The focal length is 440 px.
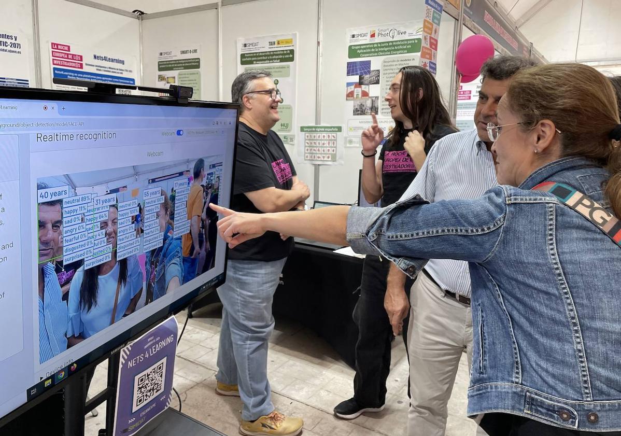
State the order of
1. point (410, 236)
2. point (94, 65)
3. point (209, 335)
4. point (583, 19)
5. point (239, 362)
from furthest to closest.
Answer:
point (583, 19) > point (94, 65) > point (209, 335) > point (239, 362) > point (410, 236)

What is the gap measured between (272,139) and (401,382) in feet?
5.16

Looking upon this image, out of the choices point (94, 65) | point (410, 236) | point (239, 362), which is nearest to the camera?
point (410, 236)

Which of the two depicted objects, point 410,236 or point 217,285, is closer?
point 410,236

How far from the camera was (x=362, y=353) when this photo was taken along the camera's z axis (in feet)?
7.07

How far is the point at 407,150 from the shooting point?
1.91 m

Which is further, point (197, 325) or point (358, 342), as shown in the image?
point (197, 325)

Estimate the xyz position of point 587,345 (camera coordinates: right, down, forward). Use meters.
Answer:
(0.48, 0.22, 0.76)

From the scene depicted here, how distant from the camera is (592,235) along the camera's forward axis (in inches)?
29.5

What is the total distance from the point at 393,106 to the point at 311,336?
1.70 m

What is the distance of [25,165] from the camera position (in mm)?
636

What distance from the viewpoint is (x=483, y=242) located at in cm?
77

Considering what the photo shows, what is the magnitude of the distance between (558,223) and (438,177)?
814 millimetres

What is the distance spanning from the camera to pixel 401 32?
9.20ft

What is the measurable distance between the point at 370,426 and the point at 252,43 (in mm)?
2807

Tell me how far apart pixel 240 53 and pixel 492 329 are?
319 centimetres

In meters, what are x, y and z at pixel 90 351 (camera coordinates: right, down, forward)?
(-0.41, 0.25, 0.82)

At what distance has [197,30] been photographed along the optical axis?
12.2 feet

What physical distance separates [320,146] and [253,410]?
1922 mm

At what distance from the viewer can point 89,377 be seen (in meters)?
0.98

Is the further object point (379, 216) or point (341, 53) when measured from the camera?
point (341, 53)

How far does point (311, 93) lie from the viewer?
326cm

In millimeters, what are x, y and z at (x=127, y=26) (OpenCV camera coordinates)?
(-1632, -1708, 3941)
